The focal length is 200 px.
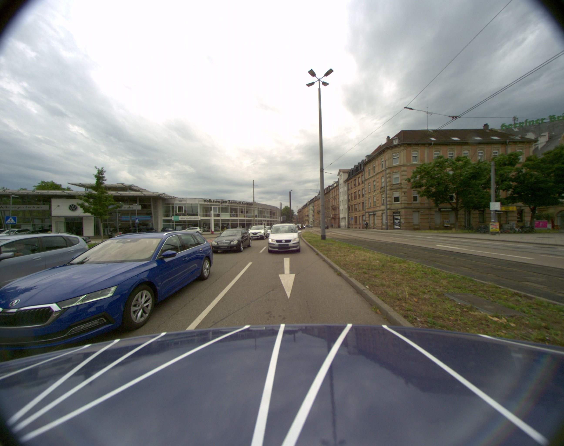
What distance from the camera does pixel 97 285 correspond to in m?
2.83

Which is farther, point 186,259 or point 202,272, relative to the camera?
point 202,272

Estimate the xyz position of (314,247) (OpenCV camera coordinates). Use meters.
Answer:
(2.07, 1.44, 13.02)

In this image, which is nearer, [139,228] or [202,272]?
[202,272]

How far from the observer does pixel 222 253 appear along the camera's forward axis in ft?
40.6

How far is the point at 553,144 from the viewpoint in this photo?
90.3 ft

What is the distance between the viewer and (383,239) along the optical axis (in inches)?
752

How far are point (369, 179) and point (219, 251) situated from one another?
42.5 meters

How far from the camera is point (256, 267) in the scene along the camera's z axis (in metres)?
7.82

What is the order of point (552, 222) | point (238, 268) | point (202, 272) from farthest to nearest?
point (552, 222)
point (238, 268)
point (202, 272)

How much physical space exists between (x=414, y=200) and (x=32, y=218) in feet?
219

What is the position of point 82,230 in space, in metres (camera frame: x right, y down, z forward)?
(-35.48, 1.01, 35.06)

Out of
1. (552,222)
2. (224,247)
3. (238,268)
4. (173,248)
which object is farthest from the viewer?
(552,222)

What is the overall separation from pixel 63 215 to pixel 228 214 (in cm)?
2609

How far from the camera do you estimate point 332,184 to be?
75666 millimetres

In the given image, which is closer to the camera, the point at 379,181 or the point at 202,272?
the point at 202,272

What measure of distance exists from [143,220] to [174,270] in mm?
48037

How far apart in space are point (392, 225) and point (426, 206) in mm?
6260

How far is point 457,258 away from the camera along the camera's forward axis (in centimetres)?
854

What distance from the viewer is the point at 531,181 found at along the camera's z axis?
85.1 ft

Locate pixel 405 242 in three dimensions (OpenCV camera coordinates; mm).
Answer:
(9354, 1361, 15179)

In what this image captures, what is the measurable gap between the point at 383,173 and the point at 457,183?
1385cm

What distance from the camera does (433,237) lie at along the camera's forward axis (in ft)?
66.0
